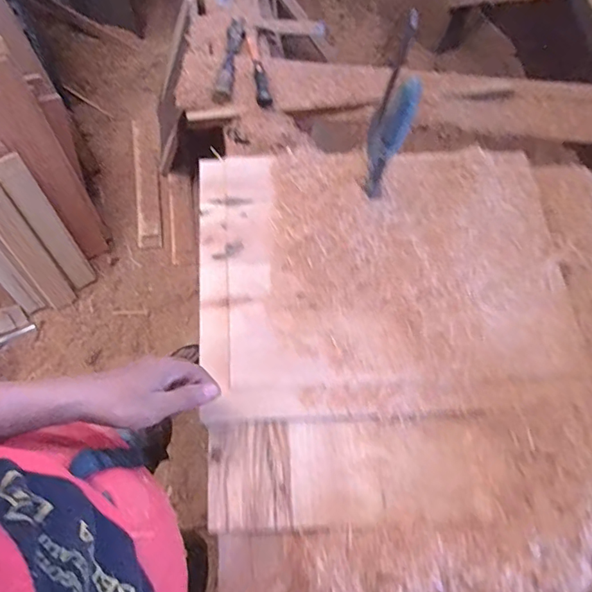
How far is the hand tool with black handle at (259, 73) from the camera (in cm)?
100.4
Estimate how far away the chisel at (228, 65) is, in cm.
103.3
